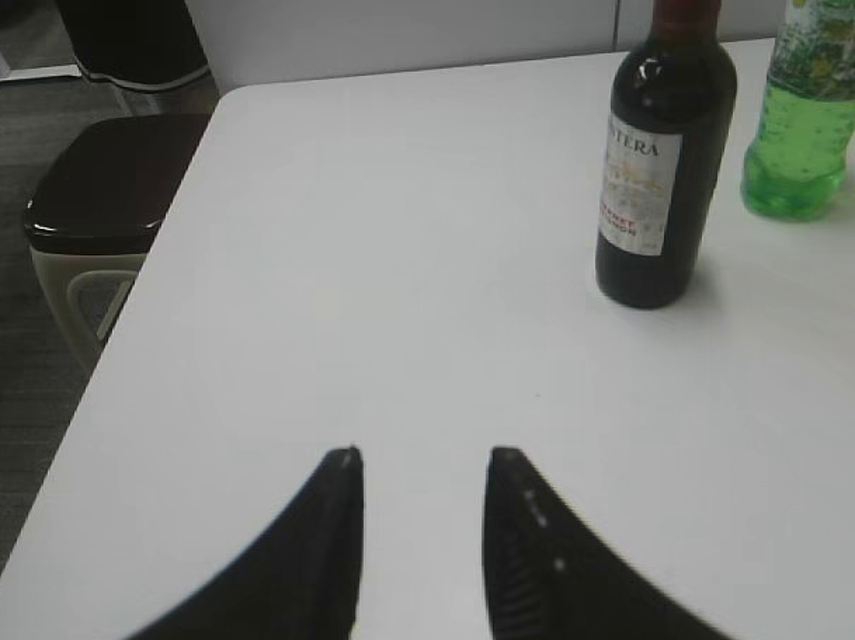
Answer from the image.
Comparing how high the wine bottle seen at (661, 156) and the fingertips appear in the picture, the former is higher.
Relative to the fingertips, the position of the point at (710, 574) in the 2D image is lower.
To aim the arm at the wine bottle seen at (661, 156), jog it 5.2 inches right and 0.9 inches up.
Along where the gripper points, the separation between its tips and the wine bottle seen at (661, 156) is 10.9 inches.
